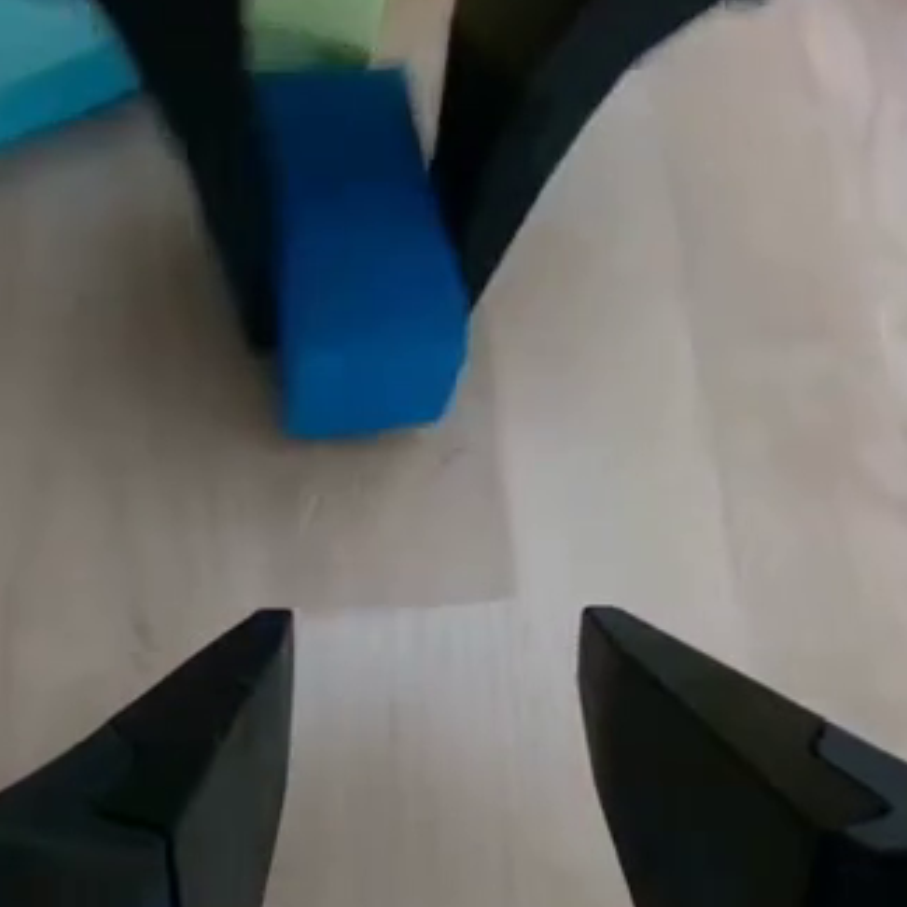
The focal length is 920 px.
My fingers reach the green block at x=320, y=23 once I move 16 millimetres to the left, 79 millimetres up and 113 millimetres forward.
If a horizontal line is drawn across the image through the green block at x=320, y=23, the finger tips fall below it.
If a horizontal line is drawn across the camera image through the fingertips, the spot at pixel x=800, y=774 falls below it.
